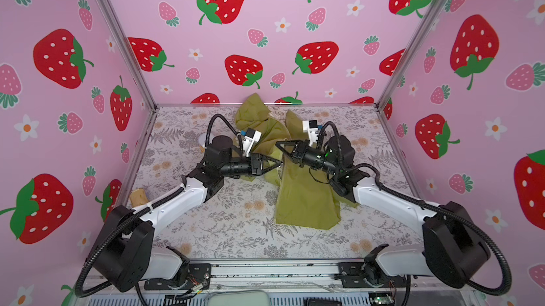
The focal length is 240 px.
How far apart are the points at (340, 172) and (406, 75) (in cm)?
73.7
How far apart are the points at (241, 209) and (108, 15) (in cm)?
86.7
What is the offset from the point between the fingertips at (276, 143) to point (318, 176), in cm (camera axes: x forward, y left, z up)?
-5.8, -11.9, -9.4
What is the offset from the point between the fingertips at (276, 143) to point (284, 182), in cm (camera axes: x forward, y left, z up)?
13.9, -4.2, -15.6
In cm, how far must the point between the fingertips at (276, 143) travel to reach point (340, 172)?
21.5
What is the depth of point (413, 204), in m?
0.496
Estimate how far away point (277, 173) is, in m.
0.898
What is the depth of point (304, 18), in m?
0.937
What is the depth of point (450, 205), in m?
0.463
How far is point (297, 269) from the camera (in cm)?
78.3
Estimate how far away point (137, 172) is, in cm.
100.7
